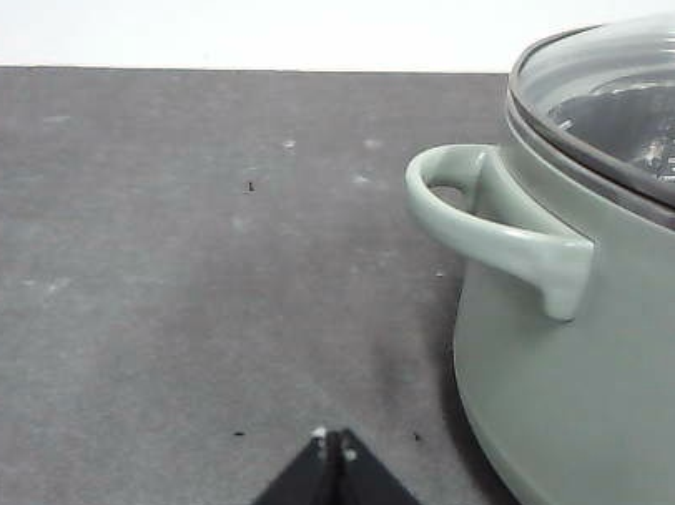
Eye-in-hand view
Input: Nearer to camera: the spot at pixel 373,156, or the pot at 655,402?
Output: Going with the pot at 655,402.
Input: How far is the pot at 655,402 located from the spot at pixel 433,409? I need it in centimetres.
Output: That's roughly 13.4 centimetres.
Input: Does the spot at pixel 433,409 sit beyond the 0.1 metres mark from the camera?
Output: yes
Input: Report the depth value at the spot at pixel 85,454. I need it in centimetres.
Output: I'd estimate 29.0 centimetres.
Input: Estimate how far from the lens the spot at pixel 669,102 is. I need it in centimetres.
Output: About 33.0 centimetres from the camera.
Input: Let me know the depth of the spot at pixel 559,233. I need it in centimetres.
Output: The depth is 21.0 centimetres.
